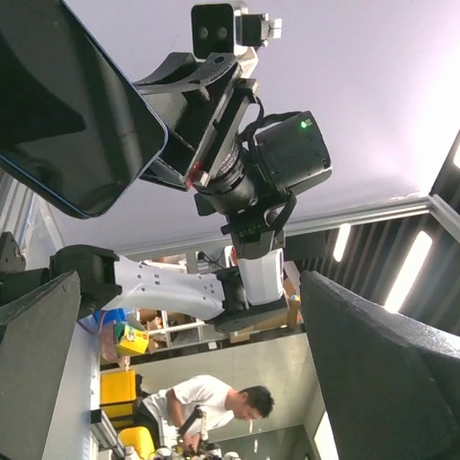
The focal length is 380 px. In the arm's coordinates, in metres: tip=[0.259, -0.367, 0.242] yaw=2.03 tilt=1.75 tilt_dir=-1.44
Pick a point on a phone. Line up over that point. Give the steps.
Phone: pixel (11, 74)
Going straight down, the gripper lands: left of the picture
Gap right in the picture ≈ -0.095 m, ignoring height (the point only appears right of the landing spot because of the viewpoint)
Gap up in the picture ≈ -0.023 m
Picture right, in the arm's axes = (cos(yaw), sin(yaw)) = (cos(2.03), sin(2.03)) = (-0.443, 0.896)
Picture up, in the arm's axes = (-sin(yaw), cos(yaw)) = (-0.896, -0.443)
Move = gap right × picture right + gap up × picture up = -0.095 × (-0.443, 0.896) + (-0.023) × (-0.896, -0.443) = (0.063, -0.075) m
New position = tip + move = (0.259, -0.367) + (0.063, -0.075) = (0.322, -0.442) m
Distance to move = √(0.063² + (-0.075)²) = 0.098 m
Lined up before moving (within 0.02 m)? 0.098 ≥ 0.02, so no
